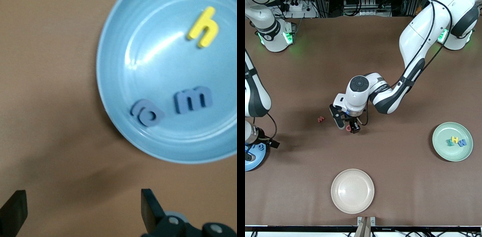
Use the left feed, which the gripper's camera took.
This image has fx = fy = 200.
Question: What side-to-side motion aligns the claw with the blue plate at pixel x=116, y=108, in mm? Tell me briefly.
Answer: It's 31 mm right.

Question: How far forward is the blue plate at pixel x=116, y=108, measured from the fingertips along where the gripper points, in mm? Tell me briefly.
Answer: I'd say 46 mm.

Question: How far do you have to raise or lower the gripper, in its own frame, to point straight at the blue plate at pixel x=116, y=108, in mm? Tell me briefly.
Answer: Offset is 68 mm up.

